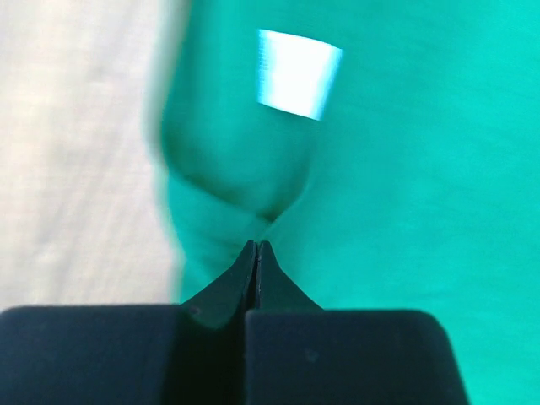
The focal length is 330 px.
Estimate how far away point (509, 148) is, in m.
0.155
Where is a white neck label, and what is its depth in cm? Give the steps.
Location: (297, 75)
Edges: (258, 63), (332, 84)
Size in pixels = √((332 − 258)² + (84 − 63)²) = 77 px
Physical size ≈ 3.8 cm
Depth = focal length × physical size ÷ size in pixels = 330 × 3.8 ÷ 77 = 16.3 cm
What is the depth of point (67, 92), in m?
0.180
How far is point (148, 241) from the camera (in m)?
0.205
